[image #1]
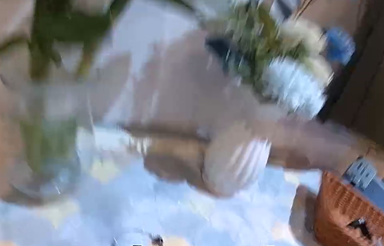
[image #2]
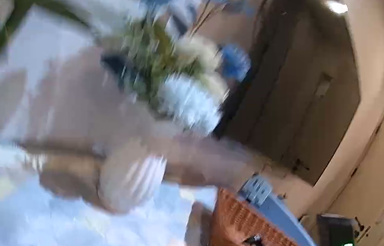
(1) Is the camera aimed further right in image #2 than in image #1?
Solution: yes
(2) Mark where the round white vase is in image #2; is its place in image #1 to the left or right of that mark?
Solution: right
